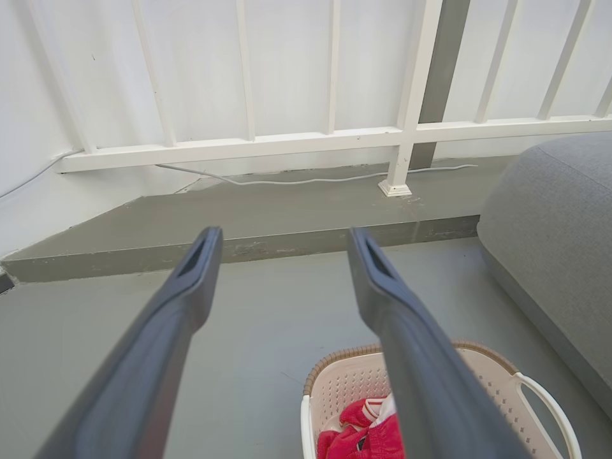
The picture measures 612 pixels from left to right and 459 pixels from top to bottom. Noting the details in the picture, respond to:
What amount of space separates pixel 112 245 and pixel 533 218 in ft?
2.799

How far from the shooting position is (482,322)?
0.659 metres

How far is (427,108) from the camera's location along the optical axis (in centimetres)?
97.0

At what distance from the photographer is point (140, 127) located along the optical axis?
31.28 inches

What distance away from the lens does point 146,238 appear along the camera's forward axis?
0.719 metres

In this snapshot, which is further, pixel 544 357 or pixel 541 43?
pixel 541 43

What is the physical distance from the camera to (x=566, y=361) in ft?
1.769

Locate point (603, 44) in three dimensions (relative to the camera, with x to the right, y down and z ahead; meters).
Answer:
(0.907, -0.564, 0.961)

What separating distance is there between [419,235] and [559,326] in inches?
13.85

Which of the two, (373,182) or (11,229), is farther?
(373,182)

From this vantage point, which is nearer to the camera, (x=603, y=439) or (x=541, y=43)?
(x=603, y=439)

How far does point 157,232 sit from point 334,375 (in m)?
0.543

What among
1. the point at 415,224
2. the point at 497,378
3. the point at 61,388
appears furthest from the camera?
the point at 415,224

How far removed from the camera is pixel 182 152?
0.703 metres

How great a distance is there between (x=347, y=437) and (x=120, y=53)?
90.1cm

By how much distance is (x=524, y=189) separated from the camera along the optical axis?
1.871ft

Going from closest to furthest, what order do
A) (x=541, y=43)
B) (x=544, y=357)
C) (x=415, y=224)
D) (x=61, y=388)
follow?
(x=61, y=388) < (x=544, y=357) < (x=415, y=224) < (x=541, y=43)

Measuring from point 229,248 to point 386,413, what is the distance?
0.464 meters

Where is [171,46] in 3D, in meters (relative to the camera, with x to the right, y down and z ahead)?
(-0.357, -0.489, 0.771)

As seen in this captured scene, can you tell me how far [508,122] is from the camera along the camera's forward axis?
84.1cm

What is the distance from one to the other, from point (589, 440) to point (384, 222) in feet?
1.679

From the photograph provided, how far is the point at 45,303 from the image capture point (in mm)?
640

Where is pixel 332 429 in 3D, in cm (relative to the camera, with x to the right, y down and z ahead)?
(3.9, 30.1, 47.5)
